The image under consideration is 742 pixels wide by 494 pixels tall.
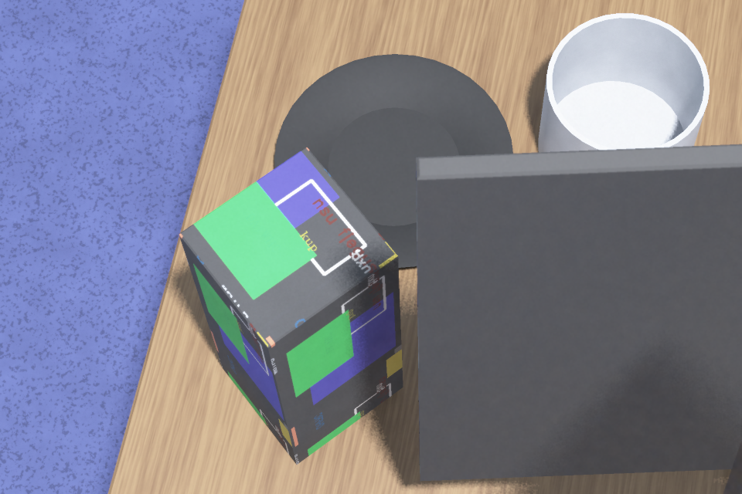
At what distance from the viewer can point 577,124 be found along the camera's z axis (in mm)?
1017

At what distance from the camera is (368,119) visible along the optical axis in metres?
1.023

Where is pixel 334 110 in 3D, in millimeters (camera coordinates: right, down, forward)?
(-22, -82, 1019)

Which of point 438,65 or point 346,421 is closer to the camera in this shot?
point 346,421

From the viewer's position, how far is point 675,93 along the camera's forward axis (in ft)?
3.288

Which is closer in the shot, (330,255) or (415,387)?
(330,255)

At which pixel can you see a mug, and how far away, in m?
(623,87), 1.027 m

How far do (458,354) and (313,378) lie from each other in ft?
0.568

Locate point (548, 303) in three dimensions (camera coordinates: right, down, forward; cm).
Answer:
(6.6, 2.1, 63.7)

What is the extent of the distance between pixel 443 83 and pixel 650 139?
0.419 ft

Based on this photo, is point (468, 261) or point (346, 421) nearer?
point (468, 261)

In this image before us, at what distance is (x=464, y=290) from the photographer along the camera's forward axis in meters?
0.623

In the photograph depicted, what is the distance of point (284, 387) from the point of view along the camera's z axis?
82.7cm

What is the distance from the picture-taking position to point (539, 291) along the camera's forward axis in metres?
0.626

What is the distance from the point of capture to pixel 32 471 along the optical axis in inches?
65.66

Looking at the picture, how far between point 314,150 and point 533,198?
18.43 inches

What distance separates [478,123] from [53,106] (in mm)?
917

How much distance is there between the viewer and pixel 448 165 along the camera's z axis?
537mm
